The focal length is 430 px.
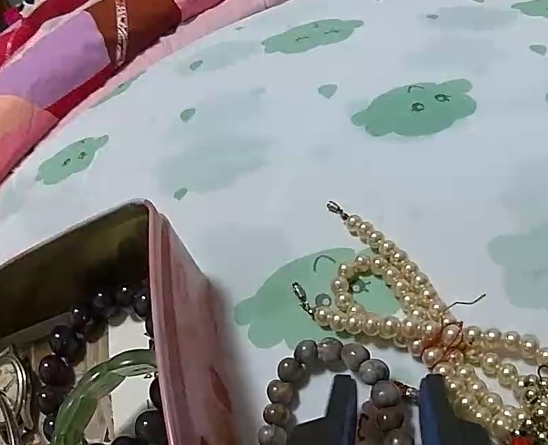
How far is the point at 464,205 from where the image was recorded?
0.164 m

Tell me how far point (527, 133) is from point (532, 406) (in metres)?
0.134

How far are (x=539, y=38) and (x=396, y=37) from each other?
95 mm

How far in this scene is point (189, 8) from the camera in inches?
34.05

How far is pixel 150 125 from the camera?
10.90 inches

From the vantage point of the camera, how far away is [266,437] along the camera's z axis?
0.127 m

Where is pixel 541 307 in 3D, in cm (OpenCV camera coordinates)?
(9.1, 2.8, 12.5)

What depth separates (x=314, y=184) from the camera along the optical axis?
0.198 m

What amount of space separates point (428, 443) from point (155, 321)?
3.11 inches

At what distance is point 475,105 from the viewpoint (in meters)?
0.199

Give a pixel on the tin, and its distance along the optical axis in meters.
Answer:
[192, 354], 0.128 meters

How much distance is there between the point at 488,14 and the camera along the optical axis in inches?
10.05

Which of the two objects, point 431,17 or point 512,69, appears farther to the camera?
point 431,17

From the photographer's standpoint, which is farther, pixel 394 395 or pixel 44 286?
pixel 44 286

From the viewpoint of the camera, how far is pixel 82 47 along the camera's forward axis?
75.5 centimetres

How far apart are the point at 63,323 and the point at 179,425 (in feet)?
0.387

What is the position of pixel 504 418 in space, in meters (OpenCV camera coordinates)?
(0.065, 0.057, 0.102)

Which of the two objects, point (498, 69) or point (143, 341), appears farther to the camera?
point (498, 69)
